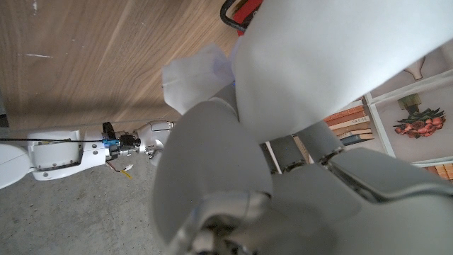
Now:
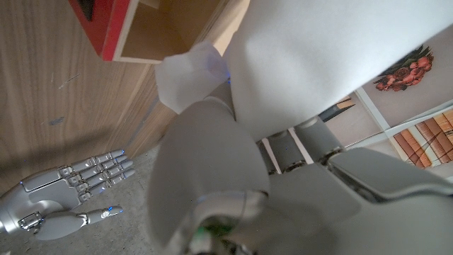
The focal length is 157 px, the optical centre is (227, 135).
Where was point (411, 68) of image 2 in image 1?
[426, 123]
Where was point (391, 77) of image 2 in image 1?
[408, 125]
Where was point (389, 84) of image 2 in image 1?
[406, 130]
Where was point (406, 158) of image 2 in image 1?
hidden
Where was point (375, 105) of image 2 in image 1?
[390, 144]
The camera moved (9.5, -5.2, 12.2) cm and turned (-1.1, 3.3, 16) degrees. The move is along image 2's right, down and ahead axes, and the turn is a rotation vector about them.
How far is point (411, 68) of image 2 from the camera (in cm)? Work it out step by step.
Same point in image 1: (426, 123)
Lens distortion: small, but non-square pixels can throw off triangulation
Depth by eye ≈ 33.9 cm
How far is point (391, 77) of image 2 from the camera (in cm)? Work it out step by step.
Same point in image 1: (408, 125)
Lens distortion: small, but non-square pixels can throw off triangulation
Depth by eye ≈ 35.6 cm
